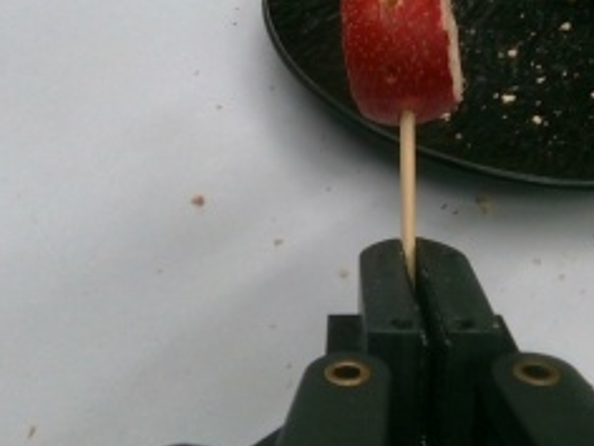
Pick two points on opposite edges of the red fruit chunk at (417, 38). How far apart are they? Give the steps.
Real span ≈ 2.0 cm
Edges: (346, 48), (456, 33)
Span in pixels = √((456 - 346)² + (48 - 33)²) = 111 px
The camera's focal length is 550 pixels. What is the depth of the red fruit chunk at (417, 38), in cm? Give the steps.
Depth = focal length · real span / span in pixels = 550 · 2.0 / 111 = 9.9 cm
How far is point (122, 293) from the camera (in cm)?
16.2
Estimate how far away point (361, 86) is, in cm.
10.3
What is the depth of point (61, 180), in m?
0.186
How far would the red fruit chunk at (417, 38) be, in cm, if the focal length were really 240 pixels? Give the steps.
Depth = focal length · real span / span in pixels = 240 · 2.0 / 111 = 4.3 cm
